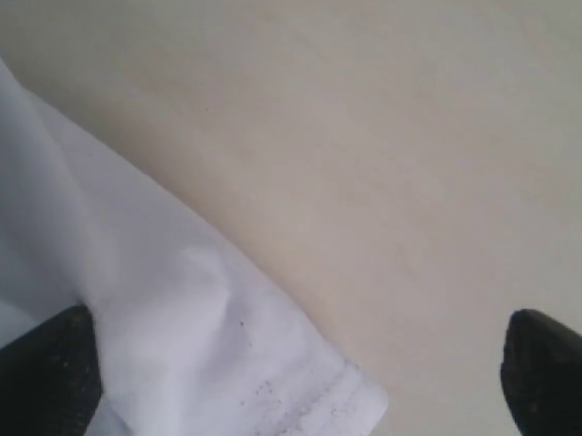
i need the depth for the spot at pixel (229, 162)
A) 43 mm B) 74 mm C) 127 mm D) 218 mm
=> D
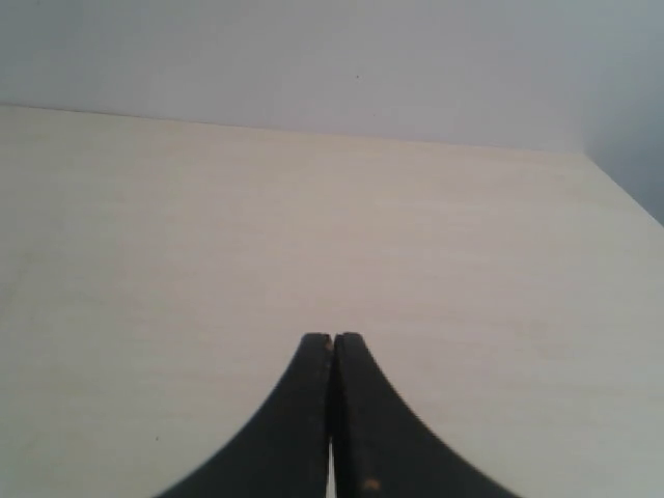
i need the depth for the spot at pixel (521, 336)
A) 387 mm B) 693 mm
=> A
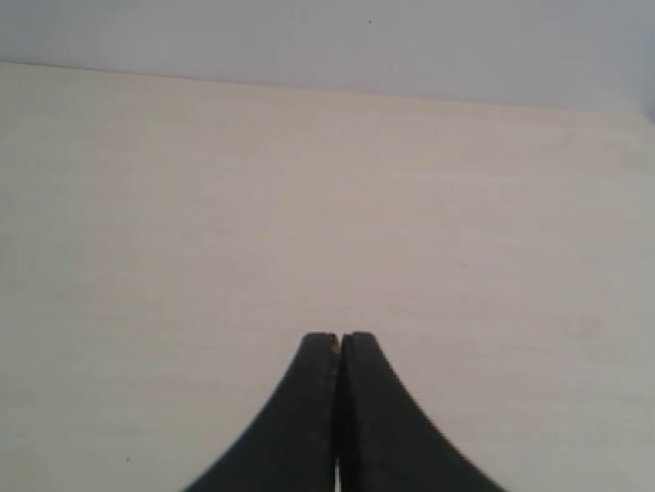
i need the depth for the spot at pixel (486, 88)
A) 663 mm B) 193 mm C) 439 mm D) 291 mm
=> A
